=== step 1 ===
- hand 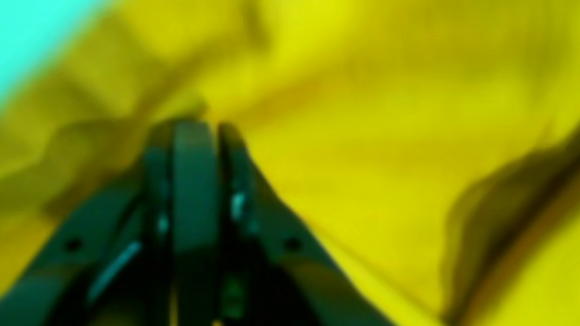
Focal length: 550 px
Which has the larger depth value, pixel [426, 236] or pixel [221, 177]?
pixel [426, 236]

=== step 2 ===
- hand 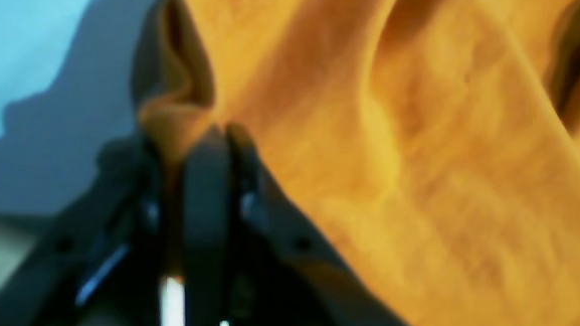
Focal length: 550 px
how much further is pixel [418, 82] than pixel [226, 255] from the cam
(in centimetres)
8.6 cm

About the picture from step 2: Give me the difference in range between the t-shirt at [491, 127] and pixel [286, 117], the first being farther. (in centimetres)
4.2 cm

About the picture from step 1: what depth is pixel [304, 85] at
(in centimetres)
12.9 cm

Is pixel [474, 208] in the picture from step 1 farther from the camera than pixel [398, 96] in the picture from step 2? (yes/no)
no

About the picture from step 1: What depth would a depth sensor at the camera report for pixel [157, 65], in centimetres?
12.1 cm

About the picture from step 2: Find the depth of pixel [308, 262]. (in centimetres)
8.0 cm

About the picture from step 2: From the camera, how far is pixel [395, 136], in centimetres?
17.9 cm

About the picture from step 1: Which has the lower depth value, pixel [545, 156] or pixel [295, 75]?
pixel [295, 75]

